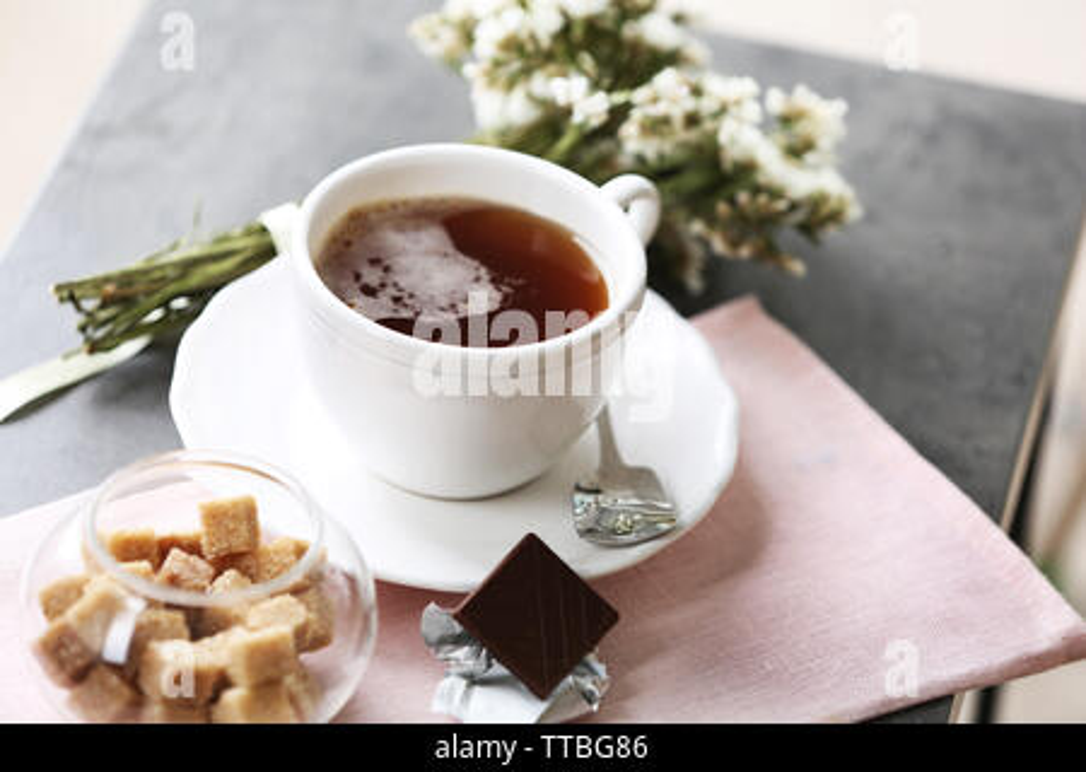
How wide do my fingers need to spread to hold the dark chocolate piece?
1.2 inches.
How wide do my fingers need to spread to hold the glass bowl?
3.3 inches.
How wide do my fingers need to spread to hold the white teacup?
3.6 inches.
How wide do my fingers need to spread to hold the silver teaspoon?
1.0 inches.
What depth would a depth sensor at the camera report for the white teacup?
19.8 inches.
